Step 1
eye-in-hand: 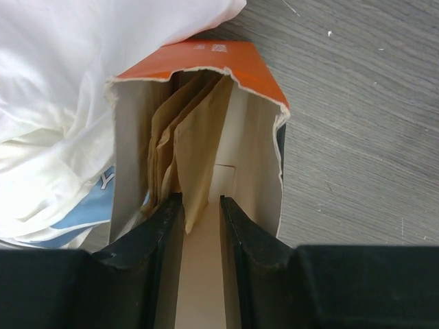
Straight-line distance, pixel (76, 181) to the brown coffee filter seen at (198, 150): 8.0 centimetres.
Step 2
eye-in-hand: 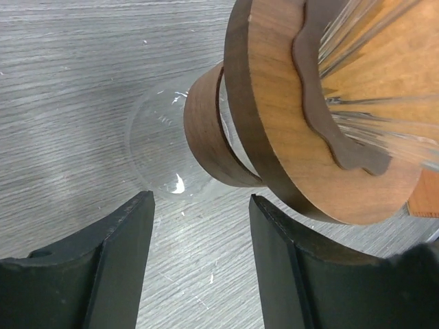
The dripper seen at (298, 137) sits 8.7 centimetres from the camera.
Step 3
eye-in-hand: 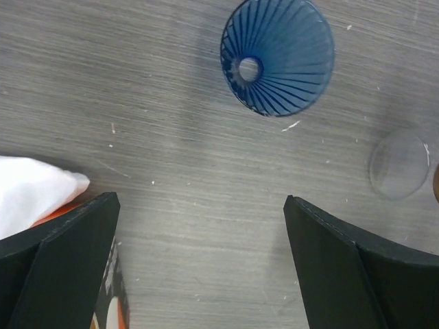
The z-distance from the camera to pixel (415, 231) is 38.2 centimetres.
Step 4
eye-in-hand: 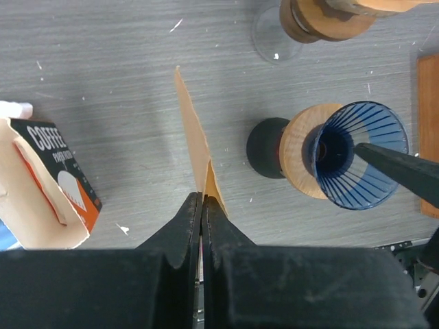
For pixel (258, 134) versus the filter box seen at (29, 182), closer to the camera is the filter box seen at (29, 182).
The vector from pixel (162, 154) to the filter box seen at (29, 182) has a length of 16.8 centimetres.
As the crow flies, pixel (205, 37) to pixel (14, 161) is 29.0 centimetres.
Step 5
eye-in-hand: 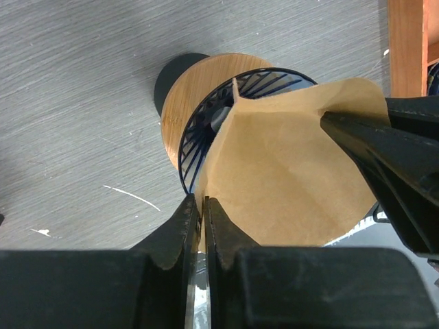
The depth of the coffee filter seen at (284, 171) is 17.1 centimetres.
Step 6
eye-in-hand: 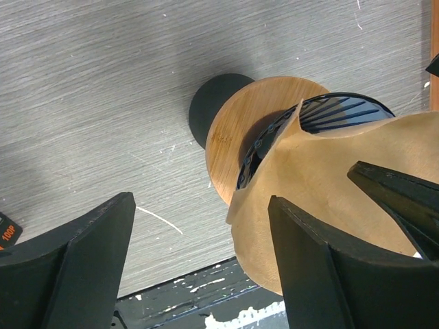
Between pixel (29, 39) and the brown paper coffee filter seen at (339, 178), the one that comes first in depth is the brown paper coffee filter seen at (339, 178).
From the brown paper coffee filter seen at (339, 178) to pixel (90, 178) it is 25.5 centimetres.
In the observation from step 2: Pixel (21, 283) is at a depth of 4.5 centimetres.
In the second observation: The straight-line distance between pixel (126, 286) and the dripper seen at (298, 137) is 7.4 centimetres.
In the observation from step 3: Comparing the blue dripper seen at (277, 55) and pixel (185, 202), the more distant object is pixel (185, 202).
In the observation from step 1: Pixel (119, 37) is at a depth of 17.5 centimetres.
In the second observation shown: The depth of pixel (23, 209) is 16.6 centimetres.
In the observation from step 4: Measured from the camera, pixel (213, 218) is 10.7 centimetres away.
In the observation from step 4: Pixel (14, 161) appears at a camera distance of 32.4 centimetres.
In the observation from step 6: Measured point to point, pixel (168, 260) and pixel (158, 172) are 12.5 centimetres apart.
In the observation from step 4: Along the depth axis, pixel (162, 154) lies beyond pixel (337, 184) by 11.6 centimetres.
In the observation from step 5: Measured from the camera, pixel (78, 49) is 28.7 centimetres away.
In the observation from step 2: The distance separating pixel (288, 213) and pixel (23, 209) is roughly 21.4 centimetres.
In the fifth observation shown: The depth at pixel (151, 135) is 34.5 centimetres.
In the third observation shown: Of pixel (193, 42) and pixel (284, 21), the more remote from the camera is pixel (193, 42).
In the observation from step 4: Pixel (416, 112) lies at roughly 50.4 centimetres from the camera.
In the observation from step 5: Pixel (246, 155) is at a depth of 16.0 centimetres.
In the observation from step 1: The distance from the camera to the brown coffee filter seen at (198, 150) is 15.1 centimetres.
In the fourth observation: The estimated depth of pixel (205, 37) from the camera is 41.2 centimetres.
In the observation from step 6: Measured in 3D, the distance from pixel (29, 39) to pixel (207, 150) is 20.9 centimetres.
